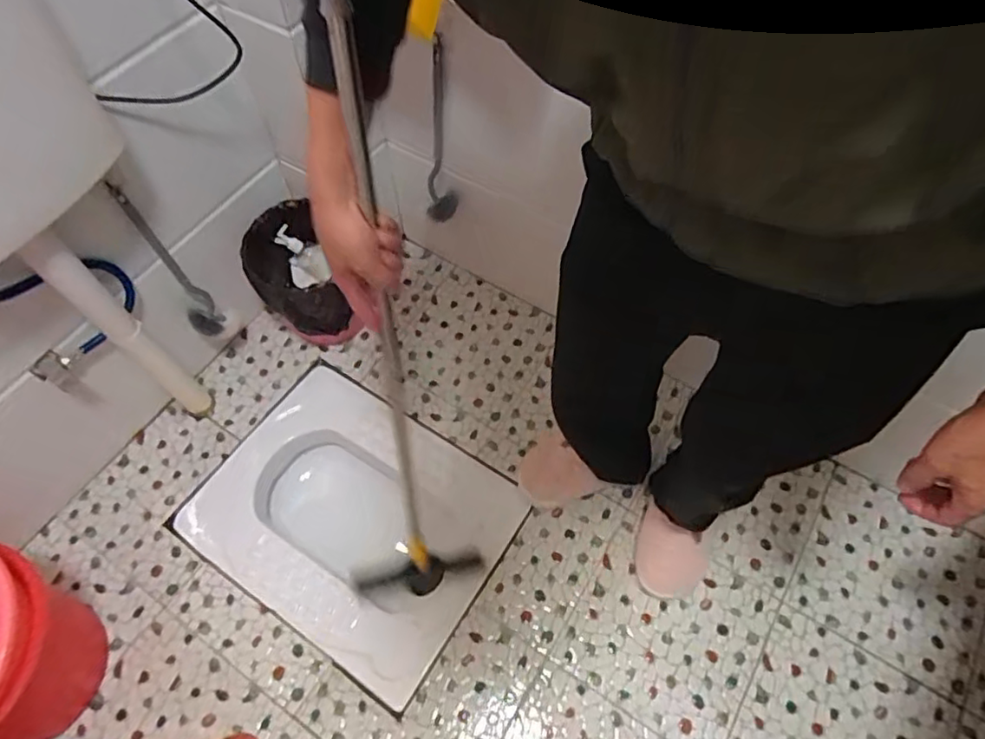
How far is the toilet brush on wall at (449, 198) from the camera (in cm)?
110.2
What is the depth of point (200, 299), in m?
1.023
